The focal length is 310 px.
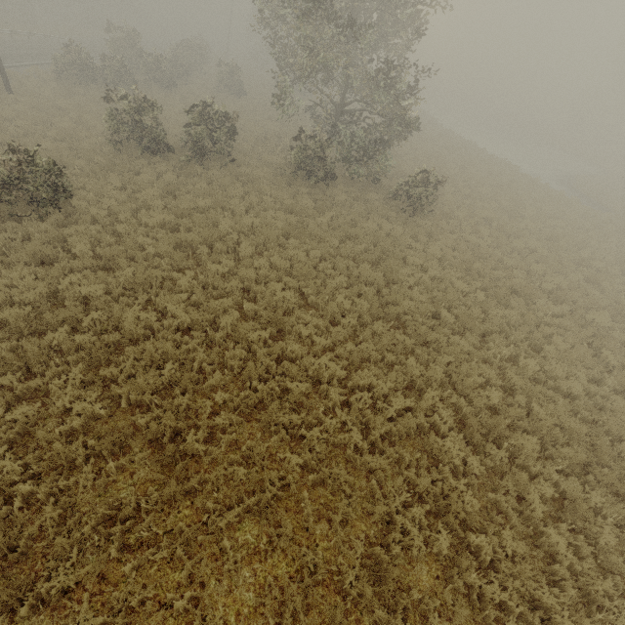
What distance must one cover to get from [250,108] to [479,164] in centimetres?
2025

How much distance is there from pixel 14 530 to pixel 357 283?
32.7 feet

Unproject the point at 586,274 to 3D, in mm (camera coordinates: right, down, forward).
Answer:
(13416, -1841, 15305)

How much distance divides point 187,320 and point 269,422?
3460 mm

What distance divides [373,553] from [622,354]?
1145 centimetres

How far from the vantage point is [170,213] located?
12281 millimetres

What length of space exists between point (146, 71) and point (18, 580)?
106ft

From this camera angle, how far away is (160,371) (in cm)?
724

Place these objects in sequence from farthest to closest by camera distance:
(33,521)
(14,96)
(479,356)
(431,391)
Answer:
(14,96) → (479,356) → (431,391) → (33,521)

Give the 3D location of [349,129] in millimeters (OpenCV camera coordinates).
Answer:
(2325, -11627, 19844)

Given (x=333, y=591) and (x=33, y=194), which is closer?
(x=333, y=591)

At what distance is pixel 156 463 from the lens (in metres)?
5.43

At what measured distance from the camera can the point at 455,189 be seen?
2133cm

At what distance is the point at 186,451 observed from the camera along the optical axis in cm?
605

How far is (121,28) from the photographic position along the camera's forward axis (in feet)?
86.5

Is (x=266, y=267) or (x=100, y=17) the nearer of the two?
(x=266, y=267)

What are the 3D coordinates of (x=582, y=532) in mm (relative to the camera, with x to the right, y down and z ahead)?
(5674, 4627, 6566)

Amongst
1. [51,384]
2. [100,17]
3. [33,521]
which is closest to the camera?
[33,521]

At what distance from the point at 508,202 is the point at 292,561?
2371 cm

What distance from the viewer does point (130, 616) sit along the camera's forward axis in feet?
14.7

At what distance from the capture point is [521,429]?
7.96m

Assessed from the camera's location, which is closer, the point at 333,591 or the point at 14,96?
the point at 333,591
